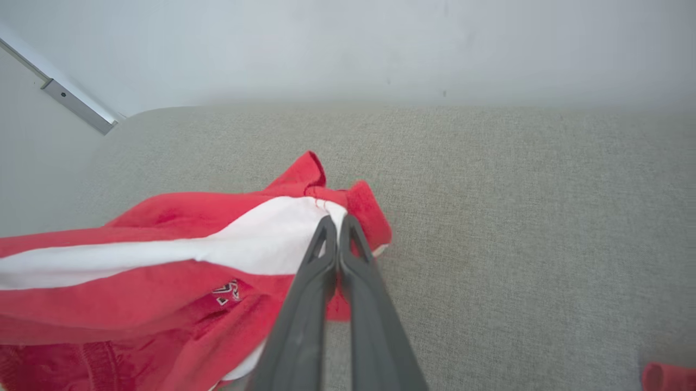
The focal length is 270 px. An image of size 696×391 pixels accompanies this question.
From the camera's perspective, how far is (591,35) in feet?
0.933

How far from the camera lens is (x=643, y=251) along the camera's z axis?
0.533 ft

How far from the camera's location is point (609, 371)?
136mm

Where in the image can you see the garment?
(135, 282)

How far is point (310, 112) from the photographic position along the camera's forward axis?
330 mm

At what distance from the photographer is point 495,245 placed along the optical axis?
0.186 m

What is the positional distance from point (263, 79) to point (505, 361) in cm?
53.2

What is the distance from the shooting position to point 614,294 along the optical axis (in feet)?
0.507

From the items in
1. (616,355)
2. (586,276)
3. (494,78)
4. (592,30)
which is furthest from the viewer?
(494,78)

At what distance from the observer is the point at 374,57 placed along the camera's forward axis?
39.4 cm

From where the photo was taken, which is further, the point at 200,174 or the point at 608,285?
the point at 200,174

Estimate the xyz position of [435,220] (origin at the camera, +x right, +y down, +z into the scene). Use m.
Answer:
(0.068, 0.020, 0.206)

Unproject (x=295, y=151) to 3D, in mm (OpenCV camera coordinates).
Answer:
(-56, -47, 288)

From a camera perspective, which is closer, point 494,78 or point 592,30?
point 592,30

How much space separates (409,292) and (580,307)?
103mm

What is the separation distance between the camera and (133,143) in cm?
39.8

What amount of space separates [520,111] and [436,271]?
18.4cm

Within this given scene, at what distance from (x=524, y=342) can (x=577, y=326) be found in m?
0.032
